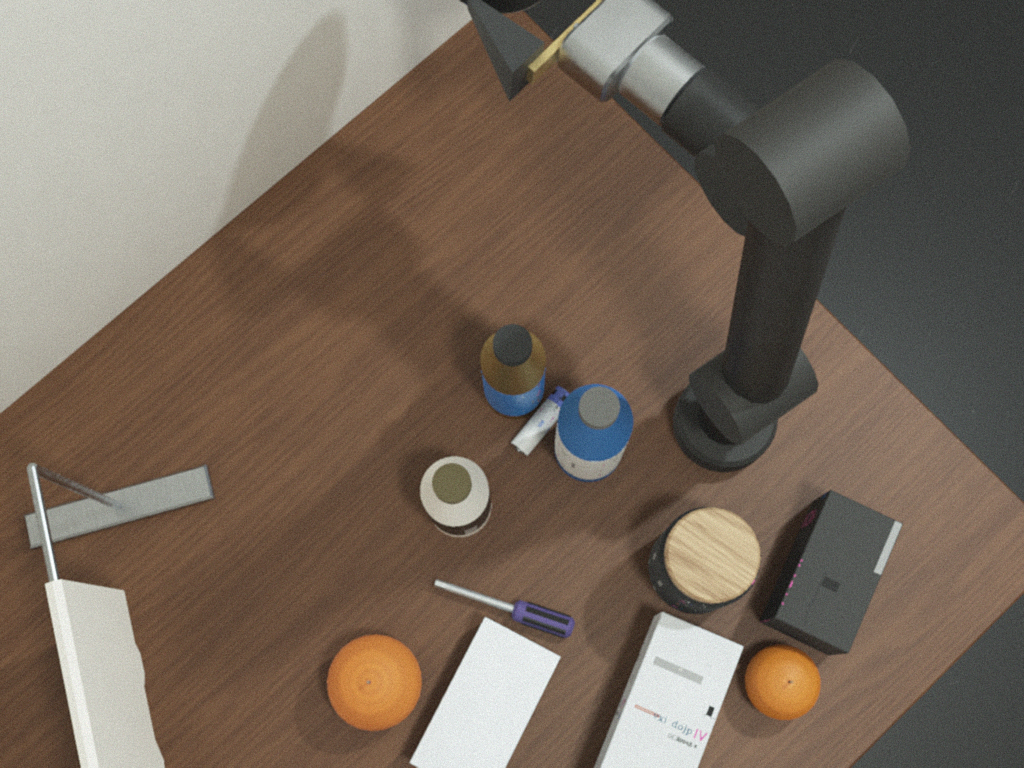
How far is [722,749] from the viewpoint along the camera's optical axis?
3.499 feet

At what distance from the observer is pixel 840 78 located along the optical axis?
63.2 cm

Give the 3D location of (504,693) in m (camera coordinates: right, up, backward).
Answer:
(-0.006, -0.248, -1.039)

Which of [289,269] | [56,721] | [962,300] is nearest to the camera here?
[56,721]

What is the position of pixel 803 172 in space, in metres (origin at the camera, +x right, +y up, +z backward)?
(0.139, 0.101, -0.619)

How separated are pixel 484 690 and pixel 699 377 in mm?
309

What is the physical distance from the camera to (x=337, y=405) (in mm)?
1135

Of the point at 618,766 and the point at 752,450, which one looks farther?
the point at 752,450

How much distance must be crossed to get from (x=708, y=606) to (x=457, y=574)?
0.223m

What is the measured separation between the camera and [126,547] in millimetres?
1109

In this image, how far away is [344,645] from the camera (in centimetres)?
108.9

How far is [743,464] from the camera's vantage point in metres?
1.088

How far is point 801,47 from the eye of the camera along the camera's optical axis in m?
1.895

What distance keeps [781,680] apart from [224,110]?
62.8 cm

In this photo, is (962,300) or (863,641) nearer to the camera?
(863,641)

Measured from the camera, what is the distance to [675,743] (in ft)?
3.290

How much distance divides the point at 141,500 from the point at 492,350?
342 millimetres

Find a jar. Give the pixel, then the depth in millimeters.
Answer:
(704,560), 987 millimeters
